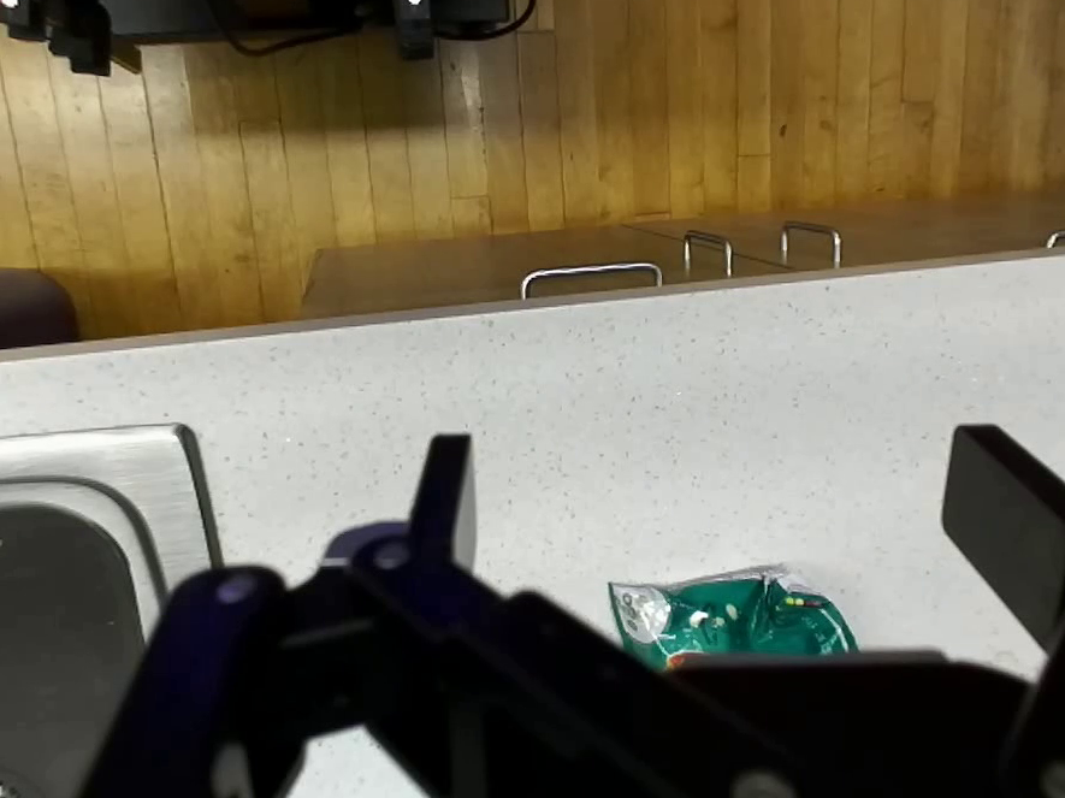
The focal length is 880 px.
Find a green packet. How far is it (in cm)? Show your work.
Location: (747, 610)
Endpoints: (616, 627), (834, 606)
Size in the image = sqrt((834 - 616)^2 + (627 - 606)^2) = 219 px
True size: about 13.7 cm
Distance from the camera = focal length * true size / size in the image = 880 * 13.7 / 219 = 55.1 cm
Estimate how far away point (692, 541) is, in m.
0.564
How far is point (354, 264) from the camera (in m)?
1.121
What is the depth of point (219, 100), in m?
1.241
